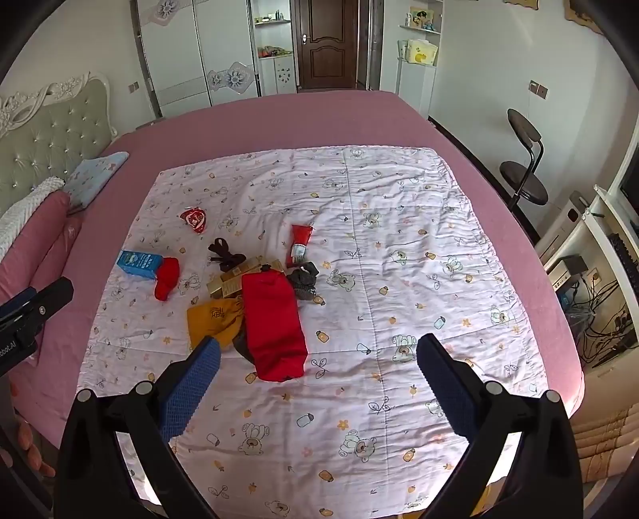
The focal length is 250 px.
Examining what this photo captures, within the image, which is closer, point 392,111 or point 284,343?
point 284,343

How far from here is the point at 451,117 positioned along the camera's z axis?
6.315 feet

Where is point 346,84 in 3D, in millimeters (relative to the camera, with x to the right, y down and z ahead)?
(470, -3002, 3172)

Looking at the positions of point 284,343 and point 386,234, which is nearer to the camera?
point 284,343

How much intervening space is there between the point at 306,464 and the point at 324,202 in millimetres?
574

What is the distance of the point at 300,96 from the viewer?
1.24m

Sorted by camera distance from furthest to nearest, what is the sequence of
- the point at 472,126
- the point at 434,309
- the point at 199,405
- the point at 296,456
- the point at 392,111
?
the point at 472,126, the point at 392,111, the point at 434,309, the point at 199,405, the point at 296,456

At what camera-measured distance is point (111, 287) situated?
503 mm

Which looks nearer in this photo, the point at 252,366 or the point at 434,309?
the point at 252,366

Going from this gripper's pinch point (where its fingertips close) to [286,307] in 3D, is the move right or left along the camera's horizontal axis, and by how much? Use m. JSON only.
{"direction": "left", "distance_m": 0.054}

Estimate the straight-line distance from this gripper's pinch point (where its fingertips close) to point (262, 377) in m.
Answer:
0.26

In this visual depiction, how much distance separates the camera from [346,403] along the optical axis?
346mm

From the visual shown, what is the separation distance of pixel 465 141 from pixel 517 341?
225.5cm

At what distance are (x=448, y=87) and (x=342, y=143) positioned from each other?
2133 millimetres

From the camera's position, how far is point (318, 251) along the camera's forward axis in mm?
525

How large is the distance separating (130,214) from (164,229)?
247mm

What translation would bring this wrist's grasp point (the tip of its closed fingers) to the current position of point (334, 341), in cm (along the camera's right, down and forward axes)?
(2.7, 9.1, 28.3)

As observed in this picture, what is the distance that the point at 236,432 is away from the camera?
0.32m

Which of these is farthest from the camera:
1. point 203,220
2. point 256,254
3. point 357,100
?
point 357,100

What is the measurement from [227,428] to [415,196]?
688 millimetres

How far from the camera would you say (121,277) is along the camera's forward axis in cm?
52.1

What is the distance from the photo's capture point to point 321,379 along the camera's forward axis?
0.37m

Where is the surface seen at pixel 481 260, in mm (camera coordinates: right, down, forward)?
(383, -18, 486)

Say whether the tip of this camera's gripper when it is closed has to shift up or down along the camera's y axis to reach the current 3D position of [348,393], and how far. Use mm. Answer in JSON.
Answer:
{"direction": "down", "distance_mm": 165}

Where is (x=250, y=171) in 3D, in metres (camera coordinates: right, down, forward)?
(-0.217, -0.310, 0.718)

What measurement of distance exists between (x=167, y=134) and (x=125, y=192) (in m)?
0.55

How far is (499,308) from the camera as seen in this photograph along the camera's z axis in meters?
0.41
